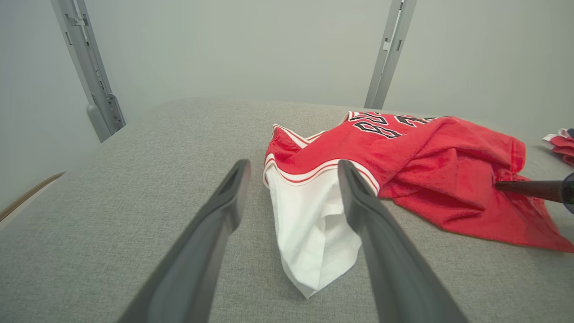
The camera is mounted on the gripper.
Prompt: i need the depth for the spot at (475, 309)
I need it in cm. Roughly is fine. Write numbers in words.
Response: Nineteen centimetres.

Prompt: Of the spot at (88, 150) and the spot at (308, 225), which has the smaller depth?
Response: The spot at (308, 225).

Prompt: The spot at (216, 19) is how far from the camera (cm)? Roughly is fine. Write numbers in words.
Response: Sixty-nine centimetres.

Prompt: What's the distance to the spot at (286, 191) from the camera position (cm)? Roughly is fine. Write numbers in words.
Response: Twenty-two centimetres.

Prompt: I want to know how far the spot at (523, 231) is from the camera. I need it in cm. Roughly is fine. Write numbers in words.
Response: Twenty-three centimetres.

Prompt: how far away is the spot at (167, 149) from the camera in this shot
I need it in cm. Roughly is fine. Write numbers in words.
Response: Thirty-three centimetres.

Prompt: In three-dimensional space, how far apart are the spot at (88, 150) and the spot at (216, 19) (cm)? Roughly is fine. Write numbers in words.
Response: Fifty-nine centimetres.

